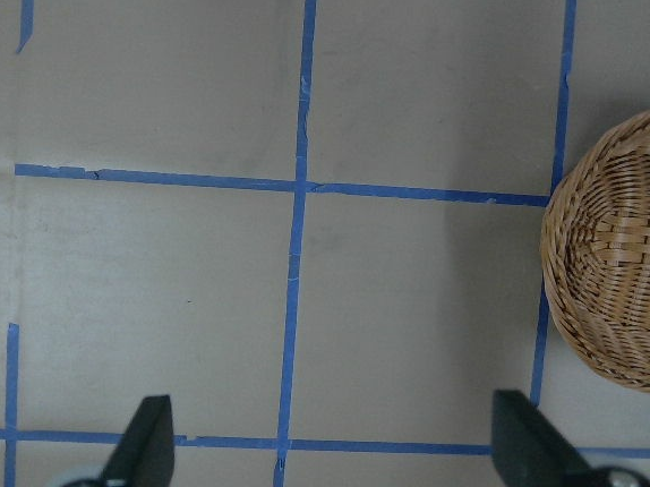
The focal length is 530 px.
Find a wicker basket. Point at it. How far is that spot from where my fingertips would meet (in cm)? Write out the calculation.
Where the fingertips would meet: at (328, 404), depth ≈ 16.0 cm
Wicker basket: at (596, 227), depth ≈ 47.6 cm
Forward = object depth − fingertip depth = 47.6 − 16.0 = 31.6 cm
Right of the fingertips ≈ 26.6 cm
Down from the fingertips ≈ -4.7 cm
Total distance = √(forward² + right² + down²) = √(31.6² + 26.6² + (-4.7)²) = 41.6 cm
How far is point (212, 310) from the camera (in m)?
0.477
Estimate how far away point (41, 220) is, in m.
0.463
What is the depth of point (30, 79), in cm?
45.5
